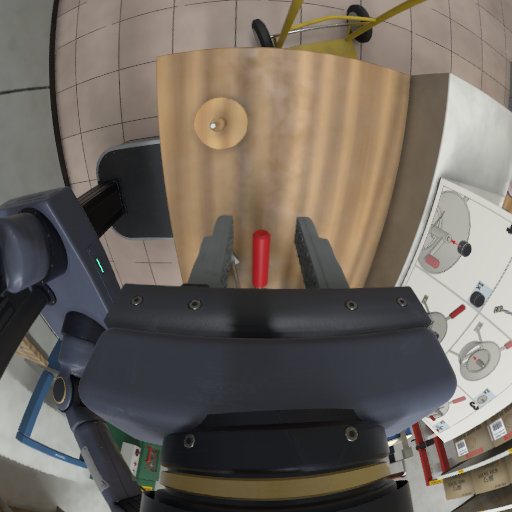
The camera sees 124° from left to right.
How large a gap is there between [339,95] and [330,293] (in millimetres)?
336

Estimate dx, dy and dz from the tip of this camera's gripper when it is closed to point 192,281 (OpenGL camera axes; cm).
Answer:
(-3.3, -3.0, 6.3)

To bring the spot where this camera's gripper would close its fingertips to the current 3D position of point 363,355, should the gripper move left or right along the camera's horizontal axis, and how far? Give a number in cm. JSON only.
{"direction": "right", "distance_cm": 2.3}

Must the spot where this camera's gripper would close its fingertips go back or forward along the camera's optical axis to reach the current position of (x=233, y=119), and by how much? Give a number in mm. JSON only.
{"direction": "forward", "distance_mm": 136}

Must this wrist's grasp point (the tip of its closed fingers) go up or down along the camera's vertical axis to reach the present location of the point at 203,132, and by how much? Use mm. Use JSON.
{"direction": "up", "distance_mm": 162}

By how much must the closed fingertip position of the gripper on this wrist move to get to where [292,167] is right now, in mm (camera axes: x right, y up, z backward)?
(51, 118, -185)

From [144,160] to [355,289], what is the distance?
1016 millimetres

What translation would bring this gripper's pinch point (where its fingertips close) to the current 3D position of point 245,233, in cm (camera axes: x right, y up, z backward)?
(-2.4, 2.1, -25.3)

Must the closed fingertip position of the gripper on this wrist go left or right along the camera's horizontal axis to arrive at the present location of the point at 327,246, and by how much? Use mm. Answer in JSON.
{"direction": "right", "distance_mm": 33}

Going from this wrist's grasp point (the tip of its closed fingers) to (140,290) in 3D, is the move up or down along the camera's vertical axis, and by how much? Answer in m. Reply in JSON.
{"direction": "down", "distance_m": 0.031}

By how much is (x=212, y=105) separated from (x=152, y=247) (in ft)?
4.195

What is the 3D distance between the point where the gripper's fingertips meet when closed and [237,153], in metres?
0.223

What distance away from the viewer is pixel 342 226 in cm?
40.5

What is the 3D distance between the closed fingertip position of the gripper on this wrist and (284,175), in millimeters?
224

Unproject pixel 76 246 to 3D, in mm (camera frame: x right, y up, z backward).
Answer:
(-342, 18, -360)

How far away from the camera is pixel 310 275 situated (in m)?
0.116

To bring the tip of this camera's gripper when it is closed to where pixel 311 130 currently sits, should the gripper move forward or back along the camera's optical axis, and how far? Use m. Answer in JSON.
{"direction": "forward", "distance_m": 0.150}

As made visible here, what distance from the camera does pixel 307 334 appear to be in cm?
6.4

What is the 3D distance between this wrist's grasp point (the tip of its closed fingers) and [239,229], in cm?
25.2

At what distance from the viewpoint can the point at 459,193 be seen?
22.2 centimetres
